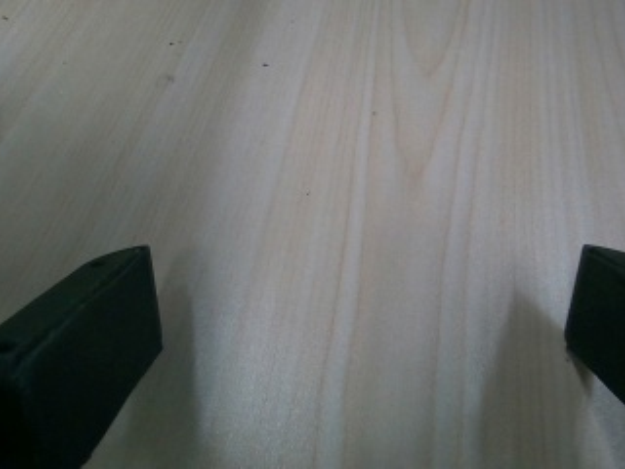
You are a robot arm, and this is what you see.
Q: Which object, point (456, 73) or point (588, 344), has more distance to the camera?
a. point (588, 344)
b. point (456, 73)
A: b
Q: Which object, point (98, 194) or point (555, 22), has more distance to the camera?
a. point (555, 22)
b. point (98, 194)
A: a
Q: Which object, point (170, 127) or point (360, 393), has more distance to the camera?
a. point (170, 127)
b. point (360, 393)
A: a
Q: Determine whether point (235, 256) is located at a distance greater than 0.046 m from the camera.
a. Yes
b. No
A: a
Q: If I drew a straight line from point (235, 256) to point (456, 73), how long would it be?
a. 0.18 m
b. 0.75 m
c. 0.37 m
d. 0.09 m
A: d
